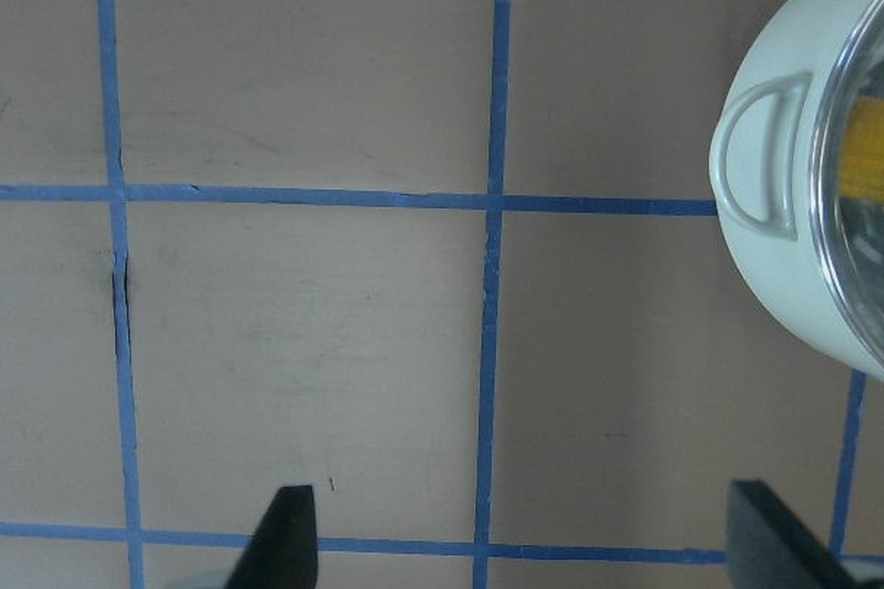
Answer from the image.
(1) Up or down, in the image from the gripper's camera, to point the fingers at the lid?
Solution: up
(2) Should the TCP slide left or right to align with the lid?
Solution: right
(3) What's the forward offset of the lid from the fingertips along the tool axis in cm? Just the number.
Solution: 17.4
